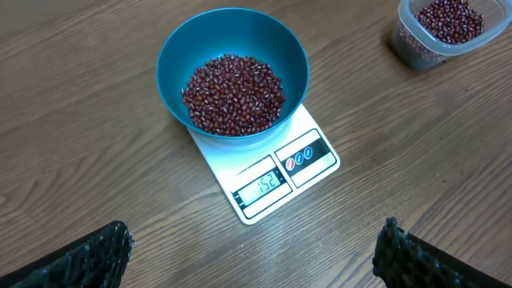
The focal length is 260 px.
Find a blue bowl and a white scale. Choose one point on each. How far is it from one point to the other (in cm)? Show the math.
Blue bowl: pixel (232, 30), depth ≈ 33.3 cm
White scale: pixel (266, 170), depth ≈ 33.3 cm
Gap across the image ≈ 18.5 cm
Depth gap = 33.3 - 33.3 = 0.0 cm
Total distance = √(gap across the image² + depth gap²) = √(18.5² + 0.0²) = 18.5 cm
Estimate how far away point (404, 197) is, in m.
0.349
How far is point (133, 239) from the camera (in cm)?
31.7
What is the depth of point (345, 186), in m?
0.350
